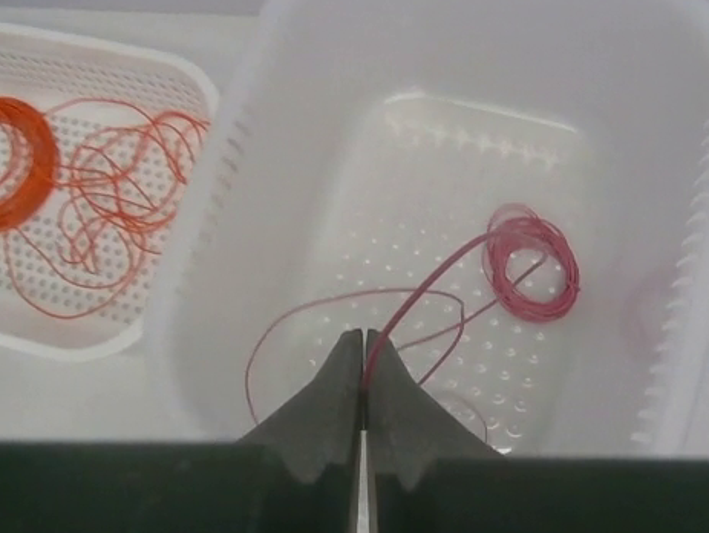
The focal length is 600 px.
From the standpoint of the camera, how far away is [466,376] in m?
0.442

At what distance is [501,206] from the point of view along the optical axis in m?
0.469

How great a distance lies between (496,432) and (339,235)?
0.195 metres

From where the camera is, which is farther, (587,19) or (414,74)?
(414,74)

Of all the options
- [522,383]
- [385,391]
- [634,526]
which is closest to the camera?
[634,526]

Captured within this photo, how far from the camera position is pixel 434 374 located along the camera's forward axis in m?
0.447

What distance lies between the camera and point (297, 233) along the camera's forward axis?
46.9cm

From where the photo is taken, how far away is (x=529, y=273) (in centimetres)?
45.1

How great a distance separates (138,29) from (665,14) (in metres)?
0.454

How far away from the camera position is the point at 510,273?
453 millimetres

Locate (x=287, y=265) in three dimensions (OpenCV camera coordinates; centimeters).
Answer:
(-5.2, 0.0, 46.3)

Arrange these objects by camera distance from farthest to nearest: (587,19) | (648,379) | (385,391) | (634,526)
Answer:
(587,19)
(648,379)
(385,391)
(634,526)

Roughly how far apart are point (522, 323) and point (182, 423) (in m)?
0.255

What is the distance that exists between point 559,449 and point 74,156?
17.85 inches

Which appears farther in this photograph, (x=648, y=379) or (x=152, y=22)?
(x=152, y=22)

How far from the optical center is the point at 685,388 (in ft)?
0.934

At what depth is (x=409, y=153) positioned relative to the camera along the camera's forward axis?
0.494 metres

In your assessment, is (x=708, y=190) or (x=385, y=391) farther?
(x=708, y=190)

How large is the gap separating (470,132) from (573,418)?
9.32 inches

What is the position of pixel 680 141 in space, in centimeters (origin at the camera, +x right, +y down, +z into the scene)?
(19.7, -7.5, 35.6)

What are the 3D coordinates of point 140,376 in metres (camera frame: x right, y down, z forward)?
(-0.175, 0.089, 0.488)

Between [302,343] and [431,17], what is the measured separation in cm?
25.9

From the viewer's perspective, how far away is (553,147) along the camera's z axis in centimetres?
47.3
